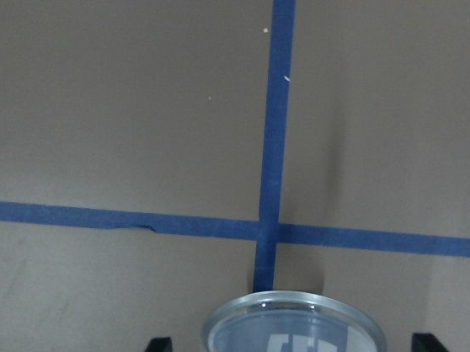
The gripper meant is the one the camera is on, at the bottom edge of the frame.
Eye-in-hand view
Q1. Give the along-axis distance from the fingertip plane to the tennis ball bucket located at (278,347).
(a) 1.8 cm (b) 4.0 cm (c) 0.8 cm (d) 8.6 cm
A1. (b) 4.0 cm

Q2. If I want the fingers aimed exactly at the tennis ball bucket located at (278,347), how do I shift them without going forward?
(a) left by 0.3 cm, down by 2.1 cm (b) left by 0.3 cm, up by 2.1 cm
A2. (a) left by 0.3 cm, down by 2.1 cm

